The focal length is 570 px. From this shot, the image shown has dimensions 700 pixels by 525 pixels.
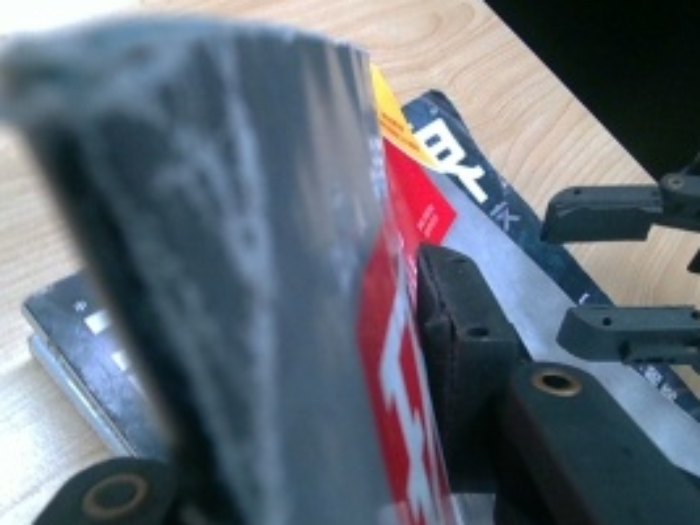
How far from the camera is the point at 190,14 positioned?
0.864 ft

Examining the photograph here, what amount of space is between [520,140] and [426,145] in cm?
12.6

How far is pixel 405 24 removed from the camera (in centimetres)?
34.4

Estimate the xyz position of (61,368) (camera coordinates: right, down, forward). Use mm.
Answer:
(-76, 28, 148)

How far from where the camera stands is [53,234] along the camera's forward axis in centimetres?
18.5

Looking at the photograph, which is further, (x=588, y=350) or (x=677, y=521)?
(x=588, y=350)

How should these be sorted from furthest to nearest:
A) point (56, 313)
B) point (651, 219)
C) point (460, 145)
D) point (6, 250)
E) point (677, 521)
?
point (460, 145) > point (651, 219) > point (6, 250) > point (56, 313) > point (677, 521)

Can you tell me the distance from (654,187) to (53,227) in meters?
0.212

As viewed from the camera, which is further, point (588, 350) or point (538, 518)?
point (588, 350)

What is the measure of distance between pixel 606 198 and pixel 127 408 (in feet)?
0.567

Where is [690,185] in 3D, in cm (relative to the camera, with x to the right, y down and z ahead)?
(12.3, -2.8, 20.7)

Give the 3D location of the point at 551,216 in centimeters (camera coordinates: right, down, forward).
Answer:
(7.5, -1.7, 21.3)

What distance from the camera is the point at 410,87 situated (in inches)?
12.43

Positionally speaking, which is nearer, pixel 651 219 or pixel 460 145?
pixel 651 219

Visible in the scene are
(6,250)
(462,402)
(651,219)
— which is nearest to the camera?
(462,402)

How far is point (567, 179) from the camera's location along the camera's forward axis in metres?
0.346

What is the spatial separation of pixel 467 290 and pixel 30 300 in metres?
0.112

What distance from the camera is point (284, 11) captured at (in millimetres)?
297

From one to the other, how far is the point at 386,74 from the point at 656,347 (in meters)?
0.199

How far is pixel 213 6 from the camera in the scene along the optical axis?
0.898 feet

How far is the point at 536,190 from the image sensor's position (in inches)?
12.82

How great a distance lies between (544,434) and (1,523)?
0.476 feet

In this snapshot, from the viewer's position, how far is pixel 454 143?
245 millimetres
